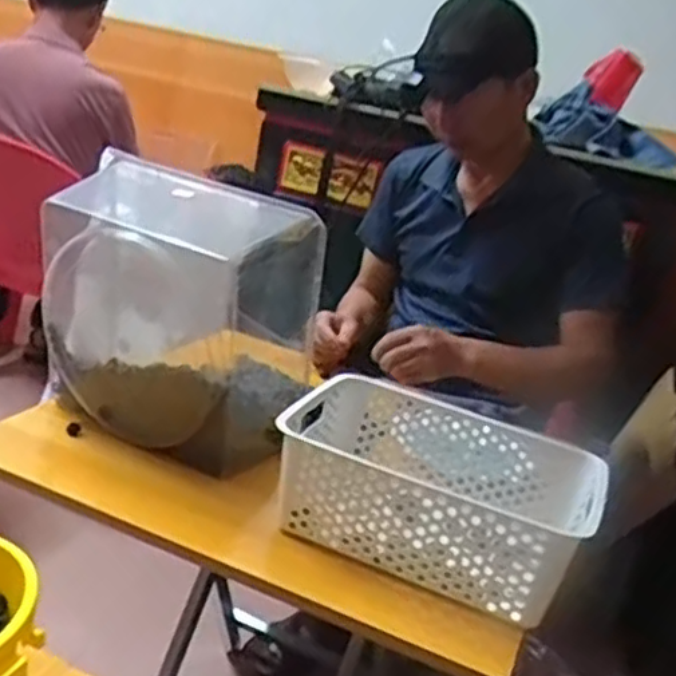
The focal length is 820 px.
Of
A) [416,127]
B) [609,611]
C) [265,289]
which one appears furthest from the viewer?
[265,289]

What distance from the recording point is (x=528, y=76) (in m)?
1.21

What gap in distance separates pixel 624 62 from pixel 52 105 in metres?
1.24

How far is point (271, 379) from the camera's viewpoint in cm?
114.1

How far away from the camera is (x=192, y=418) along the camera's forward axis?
2.836 feet

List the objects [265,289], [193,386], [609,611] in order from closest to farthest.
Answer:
[193,386], [609,611], [265,289]

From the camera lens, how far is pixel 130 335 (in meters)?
1.60

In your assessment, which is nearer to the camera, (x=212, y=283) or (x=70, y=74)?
(x=212, y=283)

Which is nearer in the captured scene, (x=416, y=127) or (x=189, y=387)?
(x=189, y=387)

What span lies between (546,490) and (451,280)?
635 millimetres

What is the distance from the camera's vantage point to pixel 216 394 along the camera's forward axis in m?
0.83

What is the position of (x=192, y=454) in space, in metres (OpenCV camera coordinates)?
(-0.160, 0.128, 0.894)

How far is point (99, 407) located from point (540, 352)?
0.71 m

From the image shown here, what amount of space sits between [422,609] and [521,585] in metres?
0.10

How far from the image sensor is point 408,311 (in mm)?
1554

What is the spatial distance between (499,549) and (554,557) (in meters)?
0.05

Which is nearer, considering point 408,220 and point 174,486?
point 174,486

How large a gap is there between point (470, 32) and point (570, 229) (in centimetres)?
39.0

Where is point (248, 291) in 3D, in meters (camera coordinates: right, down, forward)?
(-0.196, -0.102, 1.777)

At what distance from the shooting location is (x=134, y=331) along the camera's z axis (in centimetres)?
159.8

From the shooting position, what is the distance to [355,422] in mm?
979

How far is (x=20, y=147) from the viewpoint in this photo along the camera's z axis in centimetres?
188.2

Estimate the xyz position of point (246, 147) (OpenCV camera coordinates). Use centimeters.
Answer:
(-28.2, -58.9, 253.2)
